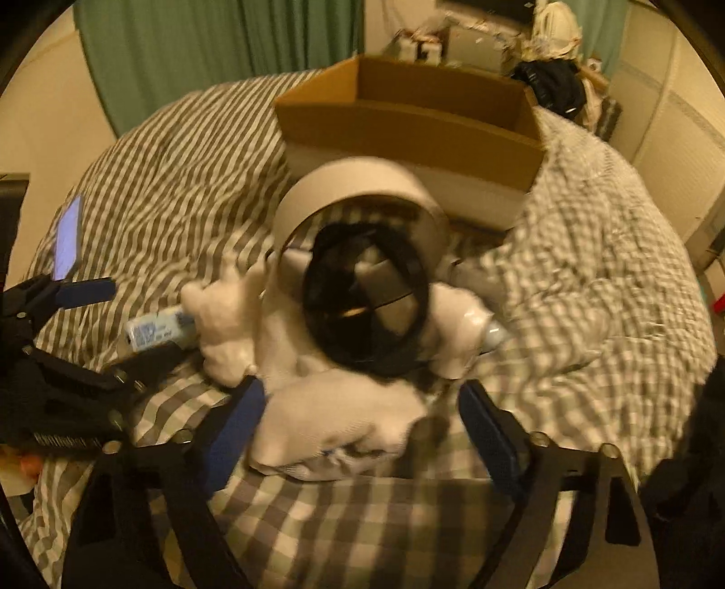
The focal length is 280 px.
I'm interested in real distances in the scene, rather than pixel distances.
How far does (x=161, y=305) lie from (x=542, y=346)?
30.2 cm

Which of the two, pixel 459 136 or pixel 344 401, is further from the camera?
pixel 459 136

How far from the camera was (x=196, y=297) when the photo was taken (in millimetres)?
157

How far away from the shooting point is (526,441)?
0.223 feet

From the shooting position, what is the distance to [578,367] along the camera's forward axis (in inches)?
6.47

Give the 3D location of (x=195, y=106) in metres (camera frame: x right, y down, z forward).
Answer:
(-0.346, -0.413, 0.393)

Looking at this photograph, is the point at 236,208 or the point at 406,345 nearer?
the point at 406,345

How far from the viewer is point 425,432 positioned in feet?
0.455

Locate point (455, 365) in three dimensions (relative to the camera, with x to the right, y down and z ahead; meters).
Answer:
(0.053, 0.035, 0.148)

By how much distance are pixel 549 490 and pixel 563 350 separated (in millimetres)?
157

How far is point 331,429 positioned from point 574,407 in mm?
162

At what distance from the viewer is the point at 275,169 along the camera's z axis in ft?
0.944

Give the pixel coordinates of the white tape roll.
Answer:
(363, 190)

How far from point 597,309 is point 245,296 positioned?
0.974 feet

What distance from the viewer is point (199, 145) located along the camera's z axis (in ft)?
1.094

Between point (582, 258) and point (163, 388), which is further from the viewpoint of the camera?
point (582, 258)

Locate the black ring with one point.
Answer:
[367, 299]

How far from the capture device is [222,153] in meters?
0.317

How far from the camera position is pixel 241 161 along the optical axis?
11.87 inches

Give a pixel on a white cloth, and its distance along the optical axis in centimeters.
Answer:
(335, 426), 11.5 centimeters
